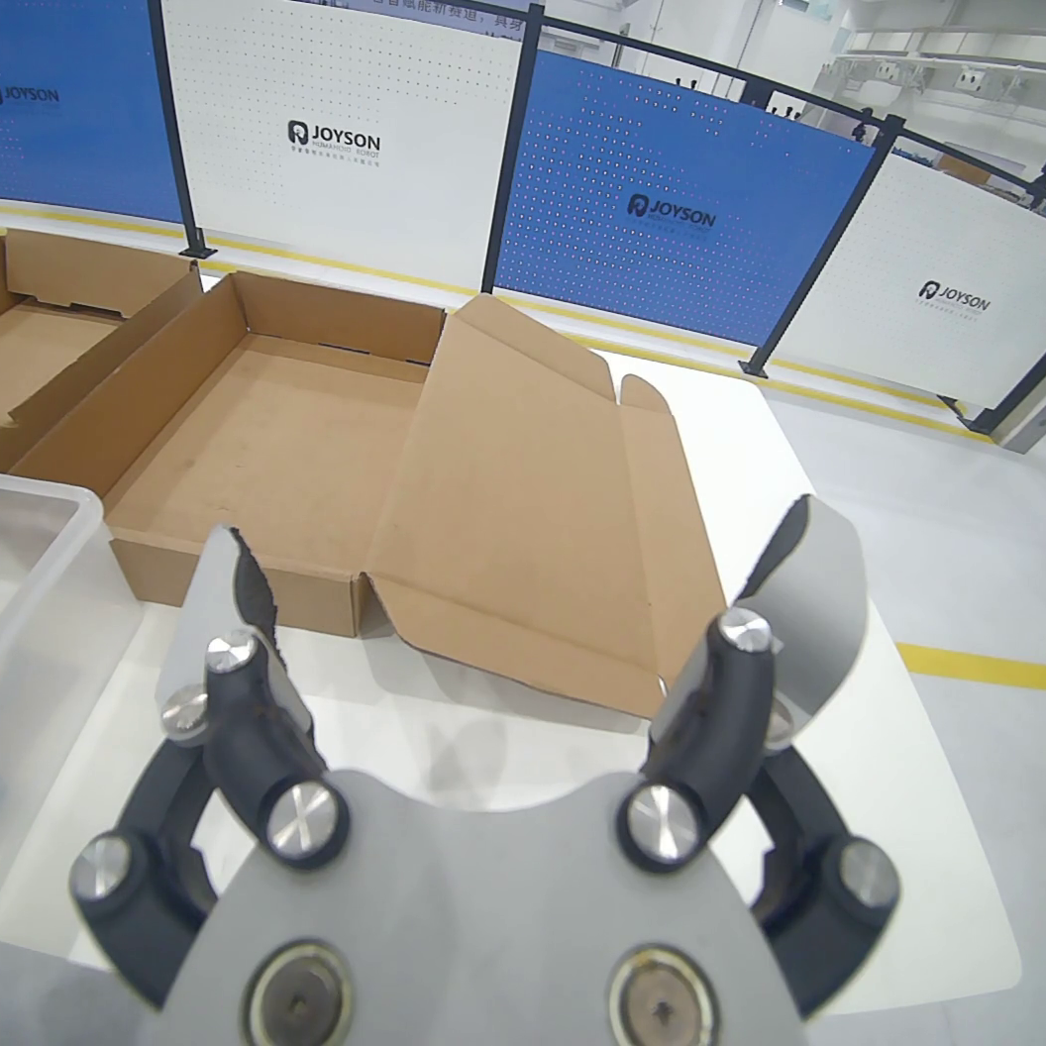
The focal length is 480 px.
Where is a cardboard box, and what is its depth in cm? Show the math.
Location: (520, 521)
Edges: (89, 394), (707, 539)
Apparent size = sqrt((707 - 89)^2 + (539 - 394)^2) = 635 px
Real size ≈ 48.2 cm
Depth = focal length * real size / apparent size = 480 * 48.2 / 635 = 36.4 cm
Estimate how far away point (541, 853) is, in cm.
5.5
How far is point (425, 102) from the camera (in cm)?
183.1
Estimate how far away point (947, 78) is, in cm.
203.9
